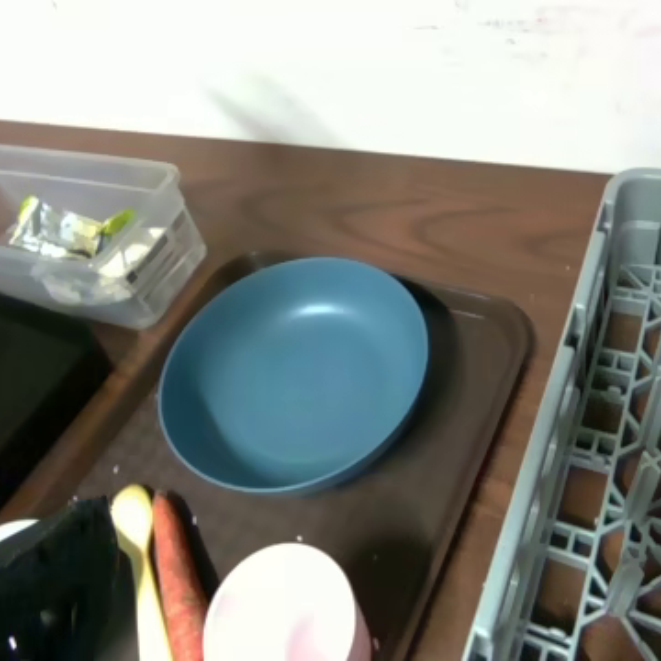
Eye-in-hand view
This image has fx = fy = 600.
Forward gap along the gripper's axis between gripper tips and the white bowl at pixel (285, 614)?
13.3 cm
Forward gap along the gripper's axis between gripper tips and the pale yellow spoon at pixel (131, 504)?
26.4 cm
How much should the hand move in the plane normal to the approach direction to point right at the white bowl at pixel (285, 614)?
left 5.5 cm and down 17.6 cm
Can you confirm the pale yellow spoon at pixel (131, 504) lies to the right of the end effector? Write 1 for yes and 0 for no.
0
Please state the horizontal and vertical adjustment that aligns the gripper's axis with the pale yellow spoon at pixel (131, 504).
left 19.4 cm and down 22.3 cm
